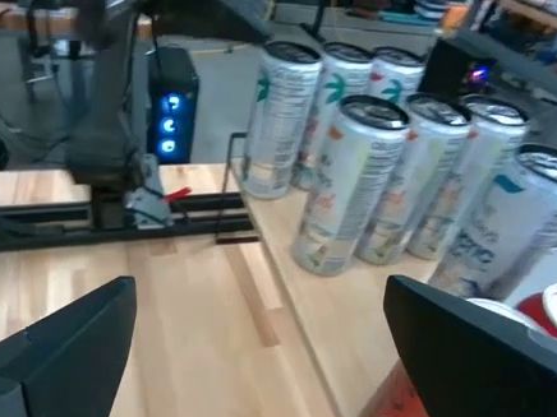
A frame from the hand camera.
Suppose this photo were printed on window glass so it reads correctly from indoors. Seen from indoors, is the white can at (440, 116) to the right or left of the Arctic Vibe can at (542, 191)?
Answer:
left
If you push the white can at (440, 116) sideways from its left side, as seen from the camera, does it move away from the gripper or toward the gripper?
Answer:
away from the gripper
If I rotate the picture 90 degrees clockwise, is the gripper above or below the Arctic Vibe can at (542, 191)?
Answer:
above
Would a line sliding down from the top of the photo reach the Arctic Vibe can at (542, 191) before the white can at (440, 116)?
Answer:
no
